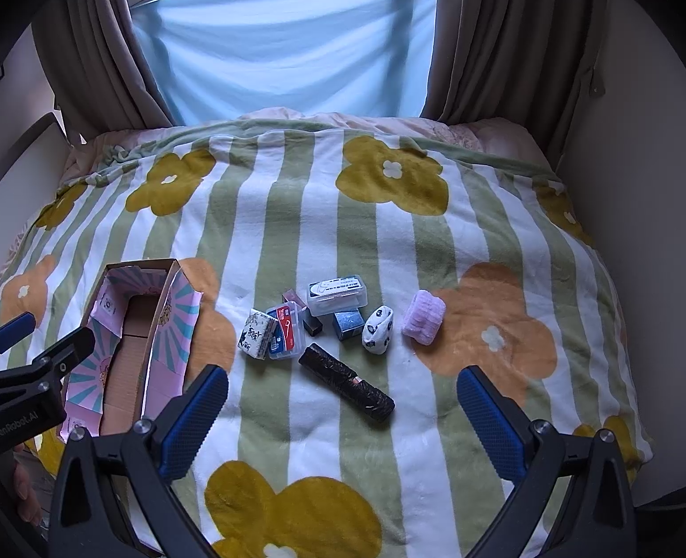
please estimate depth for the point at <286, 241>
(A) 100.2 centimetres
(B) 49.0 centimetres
(B) 49.0 centimetres
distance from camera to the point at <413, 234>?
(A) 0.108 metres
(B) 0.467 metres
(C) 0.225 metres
(B) 0.467 metres
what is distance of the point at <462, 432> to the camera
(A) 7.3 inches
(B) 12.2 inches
(B) 12.2 inches
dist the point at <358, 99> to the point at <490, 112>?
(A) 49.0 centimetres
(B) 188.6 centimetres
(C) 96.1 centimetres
(A) 49.0 centimetres
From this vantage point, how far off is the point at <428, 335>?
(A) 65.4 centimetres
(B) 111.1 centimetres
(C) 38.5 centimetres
(C) 38.5 centimetres
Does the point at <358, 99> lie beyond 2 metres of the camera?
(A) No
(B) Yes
(A) No
